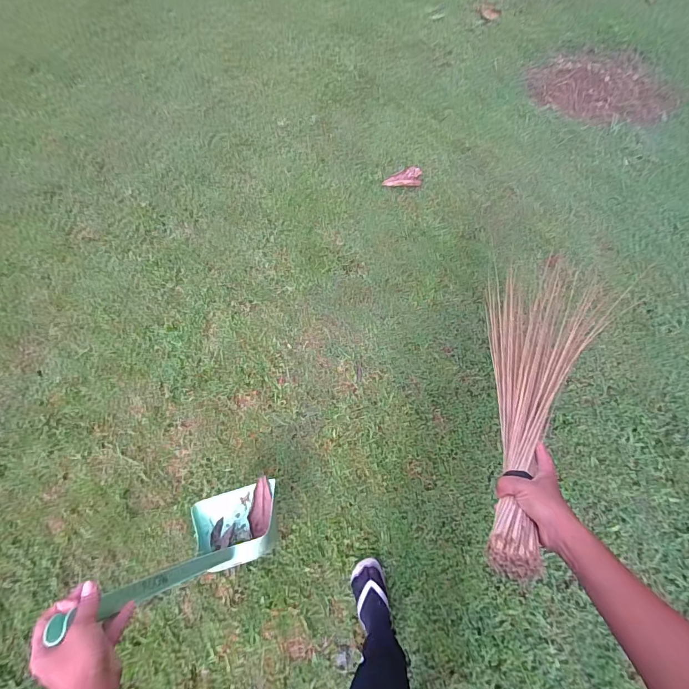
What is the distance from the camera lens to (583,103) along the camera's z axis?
6.399 feet

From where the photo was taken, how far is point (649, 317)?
1301 mm

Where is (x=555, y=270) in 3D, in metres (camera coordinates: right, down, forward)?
(0.797, -0.278, 1.430)

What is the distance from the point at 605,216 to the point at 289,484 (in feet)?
5.08

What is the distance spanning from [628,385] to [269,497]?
1.16m

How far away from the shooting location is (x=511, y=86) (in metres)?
1.98

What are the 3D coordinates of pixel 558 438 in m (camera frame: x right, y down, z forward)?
(0.655, 0.287, 1.153)

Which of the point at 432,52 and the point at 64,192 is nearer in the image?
the point at 64,192

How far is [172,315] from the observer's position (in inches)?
57.95

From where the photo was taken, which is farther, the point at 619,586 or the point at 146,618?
the point at 146,618

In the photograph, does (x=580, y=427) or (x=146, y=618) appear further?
(x=580, y=427)

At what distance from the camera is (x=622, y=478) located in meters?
1.10

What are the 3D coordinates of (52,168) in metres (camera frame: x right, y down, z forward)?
(-1.477, -0.888, 1.910)

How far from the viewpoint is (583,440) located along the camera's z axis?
114.6cm

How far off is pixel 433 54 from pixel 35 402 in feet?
8.72

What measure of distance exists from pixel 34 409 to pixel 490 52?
283.1 cm

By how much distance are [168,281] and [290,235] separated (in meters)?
0.53

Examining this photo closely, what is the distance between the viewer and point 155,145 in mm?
1937

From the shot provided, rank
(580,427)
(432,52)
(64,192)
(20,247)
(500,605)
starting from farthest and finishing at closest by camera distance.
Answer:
1. (432,52)
2. (64,192)
3. (20,247)
4. (580,427)
5. (500,605)

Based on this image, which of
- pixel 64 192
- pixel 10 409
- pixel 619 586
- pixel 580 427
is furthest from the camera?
pixel 64 192

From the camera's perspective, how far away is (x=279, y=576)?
3.496 feet

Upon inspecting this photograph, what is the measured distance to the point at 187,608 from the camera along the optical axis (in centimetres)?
104.2

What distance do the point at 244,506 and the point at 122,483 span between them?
47.4 cm
